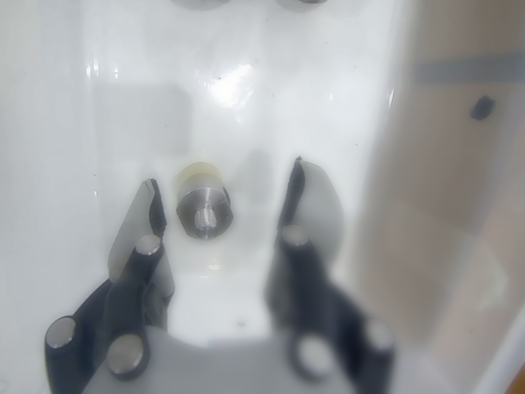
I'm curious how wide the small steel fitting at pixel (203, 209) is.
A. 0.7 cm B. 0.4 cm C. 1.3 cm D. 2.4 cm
D
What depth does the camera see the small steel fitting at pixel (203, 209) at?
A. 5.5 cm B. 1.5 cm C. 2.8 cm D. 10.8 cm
D
